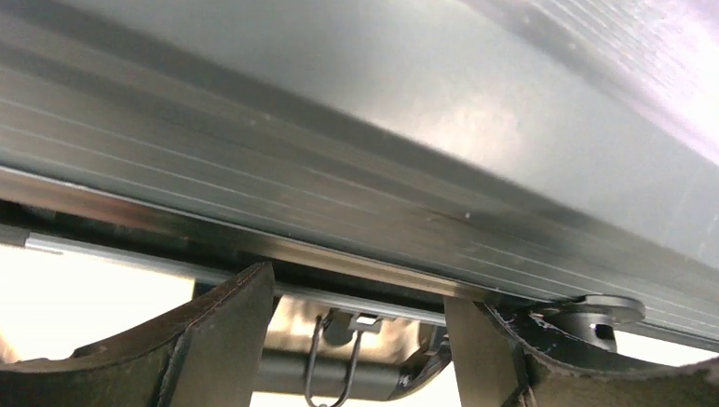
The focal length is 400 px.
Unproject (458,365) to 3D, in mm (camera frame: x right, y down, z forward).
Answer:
(30, 48, 118)

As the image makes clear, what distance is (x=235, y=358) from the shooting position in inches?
4.28

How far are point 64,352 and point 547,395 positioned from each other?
0.210 meters

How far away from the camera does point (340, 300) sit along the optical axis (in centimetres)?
18.3

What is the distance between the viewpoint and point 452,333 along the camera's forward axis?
0.127 metres

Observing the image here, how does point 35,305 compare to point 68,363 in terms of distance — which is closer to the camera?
point 68,363

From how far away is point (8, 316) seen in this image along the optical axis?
0.179 m

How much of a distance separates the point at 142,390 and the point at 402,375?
19.3 cm

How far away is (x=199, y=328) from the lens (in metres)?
0.088

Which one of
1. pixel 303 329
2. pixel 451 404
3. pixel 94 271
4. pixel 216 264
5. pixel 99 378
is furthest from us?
pixel 451 404

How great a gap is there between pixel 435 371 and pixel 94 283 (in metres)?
0.184

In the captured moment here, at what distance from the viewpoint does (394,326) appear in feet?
0.806

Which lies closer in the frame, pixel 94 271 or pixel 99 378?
pixel 99 378

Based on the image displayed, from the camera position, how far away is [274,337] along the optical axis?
21.5cm

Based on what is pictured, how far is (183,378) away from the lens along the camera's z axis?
0.080 meters

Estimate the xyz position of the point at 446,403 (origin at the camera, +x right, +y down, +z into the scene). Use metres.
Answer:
(0.060, 0.138, 0.272)

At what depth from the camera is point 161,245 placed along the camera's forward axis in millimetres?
159

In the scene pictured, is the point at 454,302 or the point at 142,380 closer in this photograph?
the point at 142,380

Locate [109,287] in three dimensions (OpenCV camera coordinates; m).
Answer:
(-0.118, 0.040, 0.193)

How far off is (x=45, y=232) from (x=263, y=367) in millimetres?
111

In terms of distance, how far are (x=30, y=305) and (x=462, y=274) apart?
19.3cm

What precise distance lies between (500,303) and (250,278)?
0.243 ft

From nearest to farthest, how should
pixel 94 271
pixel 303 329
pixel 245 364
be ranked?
pixel 245 364, pixel 94 271, pixel 303 329
